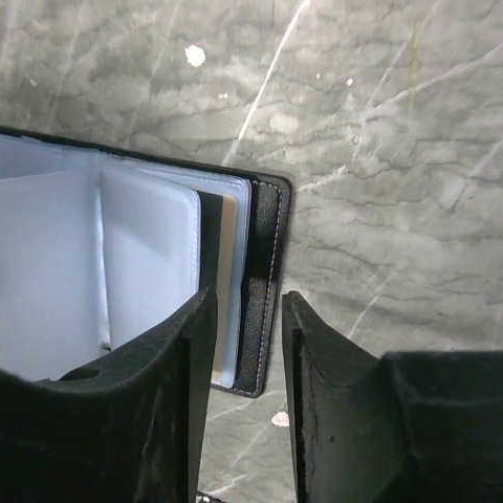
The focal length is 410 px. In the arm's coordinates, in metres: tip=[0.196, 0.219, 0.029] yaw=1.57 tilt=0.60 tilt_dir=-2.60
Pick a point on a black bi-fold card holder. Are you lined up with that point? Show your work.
Black bi-fold card holder: at (90, 238)
Going straight down, the gripper lands at: (269, 278)
Error right in the image ≈ -0.073 m
Error up in the image ≈ 0.012 m
Image right, in the arm's axes = (cos(yaw), sin(yaw)) = (cos(1.57), sin(1.57)) = (0.001, 1.000)
Image up, in the arm's axes = (-sin(yaw), cos(yaw)) = (-1.000, 0.001)
Move = error right * image right + error up * image up = -0.073 * (0.001, 1.000) + 0.012 * (-1.000, 0.001) = (-0.012, -0.073) m
Target = tip + move = (0.196, 0.219) + (-0.012, -0.073) = (0.184, 0.146) m
Distance to move = sqrt((-0.012)^2 + (-0.073)^2) = 0.074 m
Lined up (within 0.02 m)? 0.074 >= 0.02, so no
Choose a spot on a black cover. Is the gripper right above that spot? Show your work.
Black cover: at (271, 191)
Going straight down, the gripper lands at: (269, 278)
Error right in the image ≈ 0.000 m
Error up in the image ≈ 0.035 m
Image right, in the arm's axes = (cos(yaw), sin(yaw)) = (cos(1.57), sin(1.57)) = (0.001, 1.000)
Image up, in the arm's axes = (-sin(yaw), cos(yaw)) = (-1.000, 0.001)
Move = error right * image right + error up * image up = 0.000 * (0.001, 1.000) + 0.035 * (-1.000, 0.001) = (-0.035, 0.000) m
Target = tip + move = (0.196, 0.219) + (-0.035, 0.000) = (0.161, 0.219) m
Distance to move = sqrt((-0.035)^2 + 0.000^2) = 0.035 m
Lined up (within 0.02 m)? 0.035 >= 0.02, so no
